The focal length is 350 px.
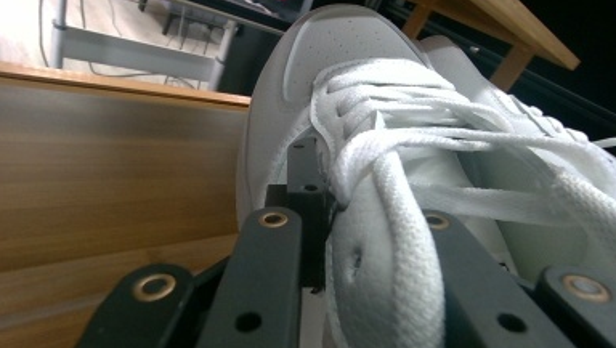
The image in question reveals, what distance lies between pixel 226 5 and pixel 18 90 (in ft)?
3.828

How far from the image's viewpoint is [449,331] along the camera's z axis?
0.056 m

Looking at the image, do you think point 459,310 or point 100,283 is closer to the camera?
point 459,310

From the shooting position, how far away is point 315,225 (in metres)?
0.085

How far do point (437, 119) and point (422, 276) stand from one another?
8.5cm

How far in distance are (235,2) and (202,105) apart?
43.38 inches

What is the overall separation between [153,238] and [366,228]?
397mm

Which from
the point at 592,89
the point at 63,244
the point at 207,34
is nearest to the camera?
the point at 63,244

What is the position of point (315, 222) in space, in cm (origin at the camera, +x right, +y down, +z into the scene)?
(0.2, 1.2, 8.5)

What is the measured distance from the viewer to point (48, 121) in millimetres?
259

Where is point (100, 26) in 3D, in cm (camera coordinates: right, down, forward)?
(-105.0, -74.7, 175.8)

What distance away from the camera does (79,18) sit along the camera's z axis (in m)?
1.636

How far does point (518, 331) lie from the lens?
0.052 m

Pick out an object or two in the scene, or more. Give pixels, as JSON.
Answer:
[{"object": "laces", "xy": [389, 141]}]

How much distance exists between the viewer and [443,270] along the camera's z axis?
62 mm

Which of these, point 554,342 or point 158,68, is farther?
point 158,68

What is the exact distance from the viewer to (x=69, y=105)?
0.271 metres

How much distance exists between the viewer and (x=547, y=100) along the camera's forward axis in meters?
1.066
